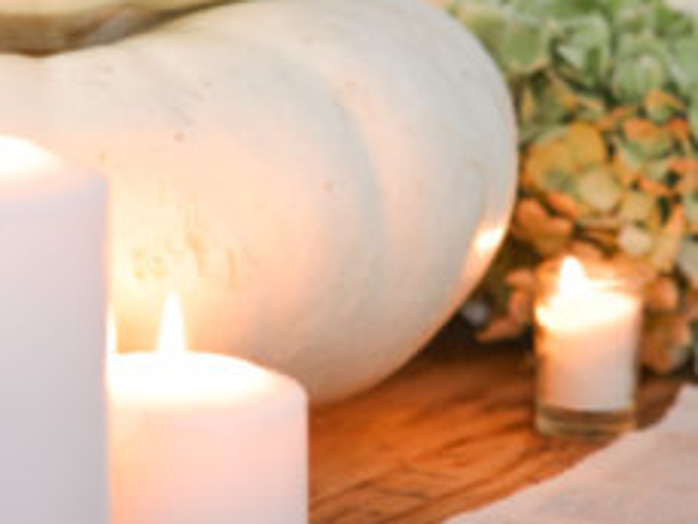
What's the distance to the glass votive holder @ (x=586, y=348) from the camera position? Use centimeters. The glass votive holder @ (x=586, y=348) sits about 125 cm away.
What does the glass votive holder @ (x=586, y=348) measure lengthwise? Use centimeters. Around 6 cm, longest side.
